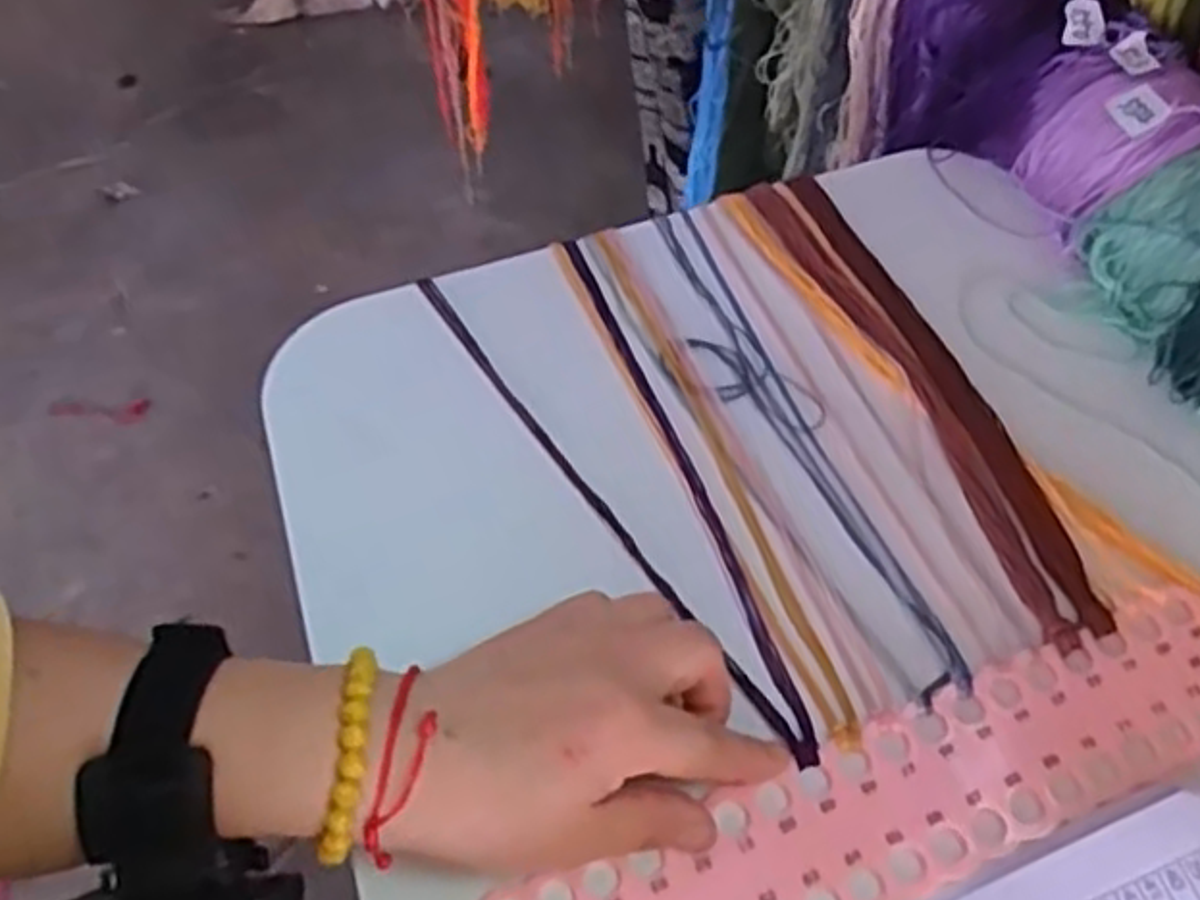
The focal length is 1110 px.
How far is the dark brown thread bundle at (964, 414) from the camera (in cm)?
49.4
